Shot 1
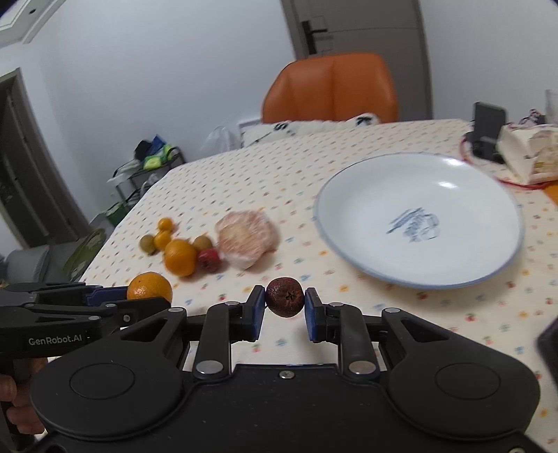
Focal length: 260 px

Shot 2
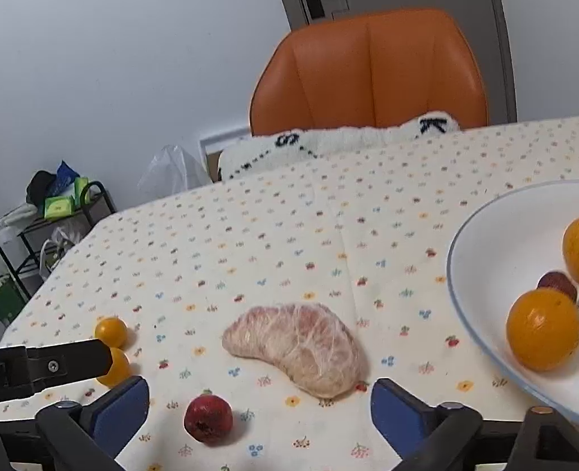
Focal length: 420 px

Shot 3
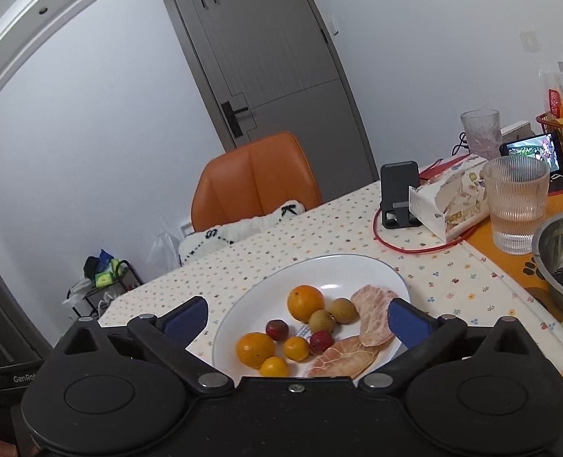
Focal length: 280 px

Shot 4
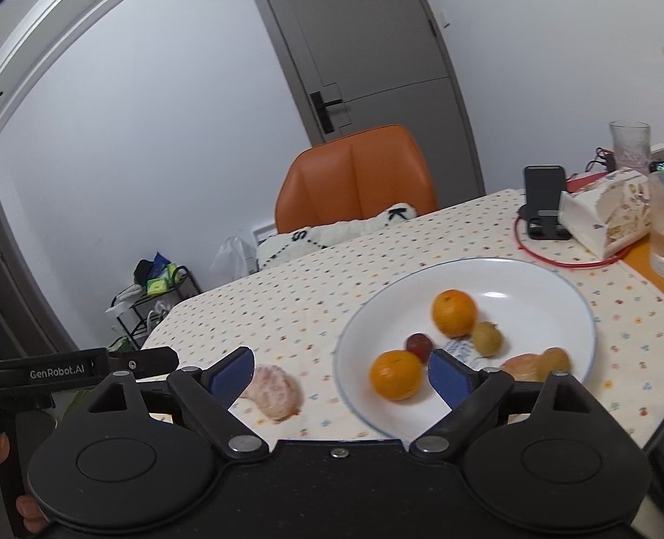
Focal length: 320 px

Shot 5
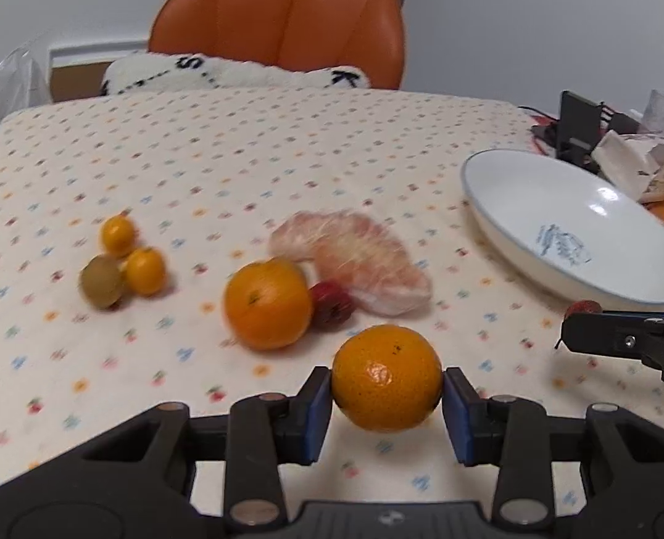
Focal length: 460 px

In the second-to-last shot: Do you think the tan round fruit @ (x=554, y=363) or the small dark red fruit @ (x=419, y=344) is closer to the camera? Should be the tan round fruit.
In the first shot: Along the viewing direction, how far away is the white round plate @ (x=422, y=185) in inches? I'd say 11.0in.
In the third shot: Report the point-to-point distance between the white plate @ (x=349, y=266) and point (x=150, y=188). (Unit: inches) Roughly 68.6in in a straight line.
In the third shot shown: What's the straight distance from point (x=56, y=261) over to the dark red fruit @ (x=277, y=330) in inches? Roughly 96.1in in a straight line.
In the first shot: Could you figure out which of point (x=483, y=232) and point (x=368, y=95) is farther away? Point (x=368, y=95).
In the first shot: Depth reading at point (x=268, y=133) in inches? 32.2in, roughly.
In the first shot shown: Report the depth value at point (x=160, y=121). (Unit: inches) It's about 67.9in away.
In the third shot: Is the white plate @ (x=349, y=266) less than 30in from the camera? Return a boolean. true
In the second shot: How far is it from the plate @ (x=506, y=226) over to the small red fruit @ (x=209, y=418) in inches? Approximately 8.3in.
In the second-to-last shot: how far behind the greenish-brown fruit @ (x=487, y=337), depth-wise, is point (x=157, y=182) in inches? Point (x=157, y=182) is 58.2in farther back.
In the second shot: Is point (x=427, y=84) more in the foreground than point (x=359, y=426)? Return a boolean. false
